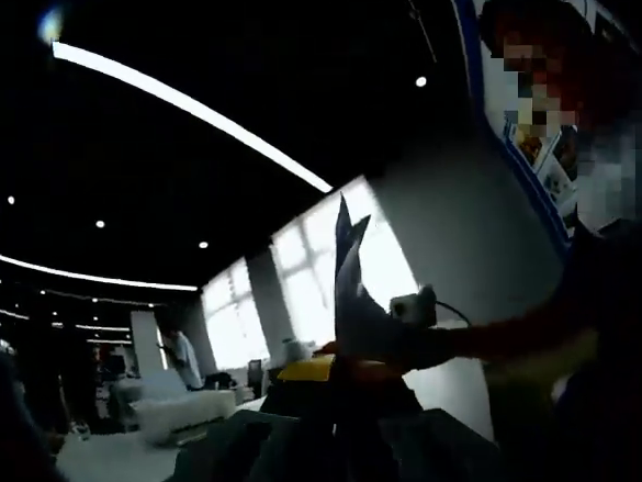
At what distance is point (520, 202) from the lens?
1.678 m

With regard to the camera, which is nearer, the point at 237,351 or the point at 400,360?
the point at 400,360

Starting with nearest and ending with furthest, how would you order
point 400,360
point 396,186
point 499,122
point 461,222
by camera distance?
point 400,360, point 499,122, point 461,222, point 396,186

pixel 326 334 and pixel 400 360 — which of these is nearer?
pixel 400 360

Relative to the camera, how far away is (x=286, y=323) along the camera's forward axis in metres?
3.022

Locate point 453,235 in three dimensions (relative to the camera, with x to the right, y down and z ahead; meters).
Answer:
(1.345, -0.066, 2.082)

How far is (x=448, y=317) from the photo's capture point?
6.381 feet

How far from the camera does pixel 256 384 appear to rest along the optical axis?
7.011 feet

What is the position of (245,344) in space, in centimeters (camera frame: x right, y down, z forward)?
(-128.3, 169.8, 344.5)

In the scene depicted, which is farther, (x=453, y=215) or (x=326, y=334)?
(x=326, y=334)

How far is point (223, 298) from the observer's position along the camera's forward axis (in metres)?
3.951

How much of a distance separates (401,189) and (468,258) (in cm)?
108.4

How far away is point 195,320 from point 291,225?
3.226 meters

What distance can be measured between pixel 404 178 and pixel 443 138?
0.723 meters

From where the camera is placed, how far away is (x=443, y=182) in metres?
2.224

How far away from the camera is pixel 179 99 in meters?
1.132

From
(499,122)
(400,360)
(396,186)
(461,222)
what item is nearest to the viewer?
(400,360)

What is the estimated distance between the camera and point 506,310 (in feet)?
5.294

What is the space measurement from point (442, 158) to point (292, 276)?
8.056 ft

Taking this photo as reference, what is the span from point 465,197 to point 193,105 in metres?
2.584

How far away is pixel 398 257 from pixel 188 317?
4834 mm

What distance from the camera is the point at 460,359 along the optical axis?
623mm

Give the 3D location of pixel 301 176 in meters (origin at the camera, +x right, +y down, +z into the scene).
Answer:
(-0.205, -0.660, 2.299)
